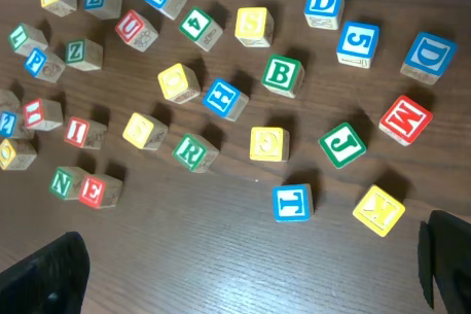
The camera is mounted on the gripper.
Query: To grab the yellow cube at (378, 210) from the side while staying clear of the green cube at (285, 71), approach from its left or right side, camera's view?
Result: right
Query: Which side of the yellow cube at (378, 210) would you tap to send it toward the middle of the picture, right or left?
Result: right
